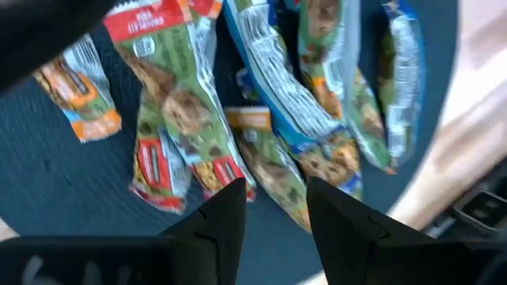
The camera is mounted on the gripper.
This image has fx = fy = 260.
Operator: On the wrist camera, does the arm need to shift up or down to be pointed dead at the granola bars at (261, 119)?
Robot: up
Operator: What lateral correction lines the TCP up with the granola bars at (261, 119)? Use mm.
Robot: left: 6 millimeters
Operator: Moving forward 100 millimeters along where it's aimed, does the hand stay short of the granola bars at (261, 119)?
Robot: no
